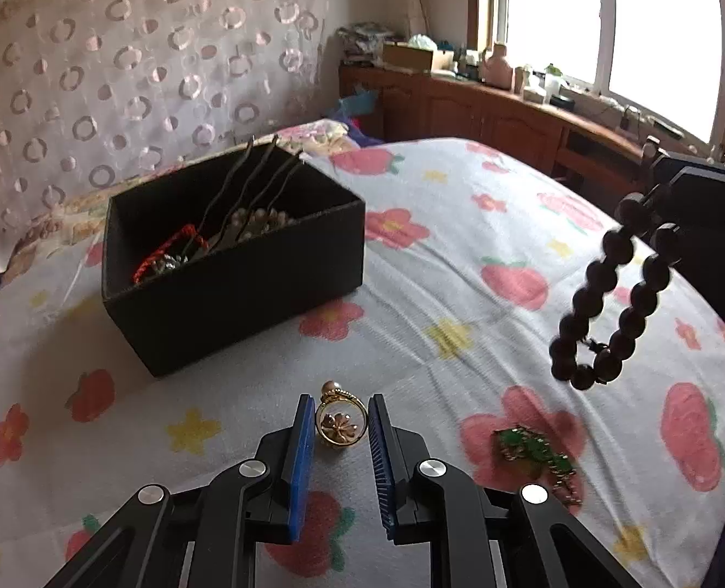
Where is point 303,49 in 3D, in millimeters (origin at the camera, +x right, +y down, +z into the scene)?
(-329, -1512, 1630)

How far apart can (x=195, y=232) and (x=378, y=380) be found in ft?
0.491

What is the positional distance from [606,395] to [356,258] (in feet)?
0.519

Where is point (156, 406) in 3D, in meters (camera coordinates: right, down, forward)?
(-0.098, 0.053, 0.132)

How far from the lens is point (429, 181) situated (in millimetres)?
307

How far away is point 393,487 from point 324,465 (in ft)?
0.185

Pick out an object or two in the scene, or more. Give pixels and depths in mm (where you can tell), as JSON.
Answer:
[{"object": "black box", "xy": [234, 272], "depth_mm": 136}, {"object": "gold ring brooch", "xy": [338, 426]}, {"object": "green brooch", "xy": [534, 452], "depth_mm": 119}, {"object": "white flowered sheet", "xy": [452, 277], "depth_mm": 203}, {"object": "wooden cabinet", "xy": [479, 109], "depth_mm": 1257}]

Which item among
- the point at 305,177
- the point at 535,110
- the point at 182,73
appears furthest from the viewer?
the point at 182,73

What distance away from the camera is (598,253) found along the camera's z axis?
0.239 metres

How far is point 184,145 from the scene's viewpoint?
1.623 m

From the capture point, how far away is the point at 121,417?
12.5 centimetres

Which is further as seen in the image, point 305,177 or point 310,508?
point 305,177

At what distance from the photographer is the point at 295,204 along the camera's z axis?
8.59 inches

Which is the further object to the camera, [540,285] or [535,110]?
[535,110]

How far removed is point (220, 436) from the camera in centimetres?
12.5

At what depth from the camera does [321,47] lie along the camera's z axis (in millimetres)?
1685

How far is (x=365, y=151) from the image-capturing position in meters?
0.363

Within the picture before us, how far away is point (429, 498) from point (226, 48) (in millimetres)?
2110
